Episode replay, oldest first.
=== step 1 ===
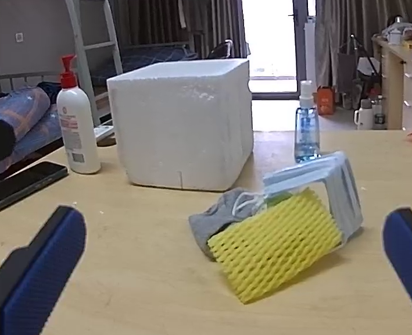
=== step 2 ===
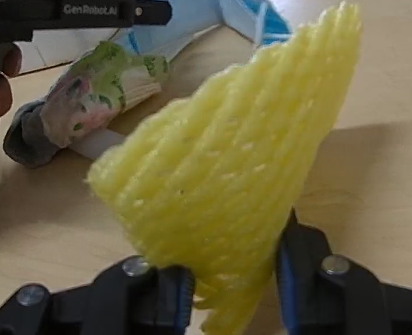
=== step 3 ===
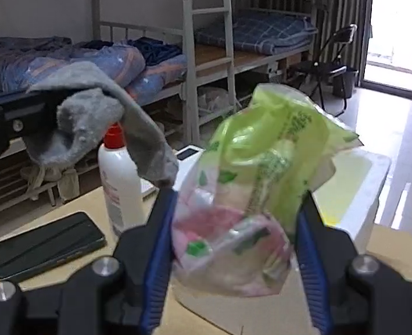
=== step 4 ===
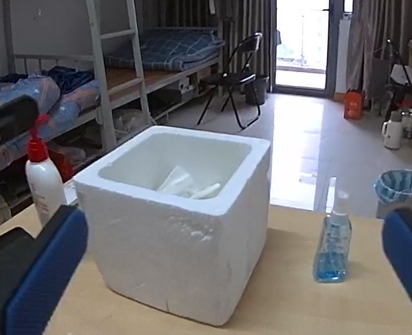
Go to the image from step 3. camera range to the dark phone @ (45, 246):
43.5 centimeters
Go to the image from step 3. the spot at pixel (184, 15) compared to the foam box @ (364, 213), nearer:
the foam box @ (364, 213)
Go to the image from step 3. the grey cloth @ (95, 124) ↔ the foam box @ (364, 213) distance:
21.5 centimeters
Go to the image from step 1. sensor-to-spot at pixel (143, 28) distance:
403.8 centimeters
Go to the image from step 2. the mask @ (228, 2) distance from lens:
24.8 centimeters
